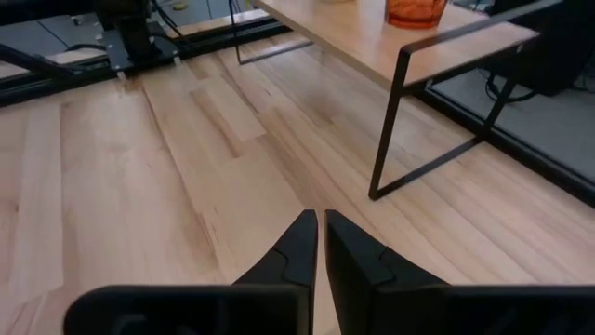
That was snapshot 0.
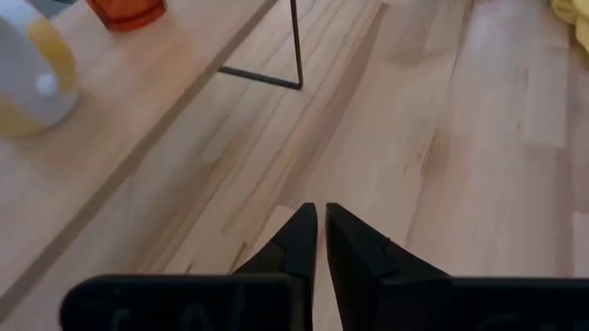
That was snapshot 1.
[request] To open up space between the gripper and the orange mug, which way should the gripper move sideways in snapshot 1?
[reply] Right
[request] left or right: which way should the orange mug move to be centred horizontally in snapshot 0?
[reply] Left
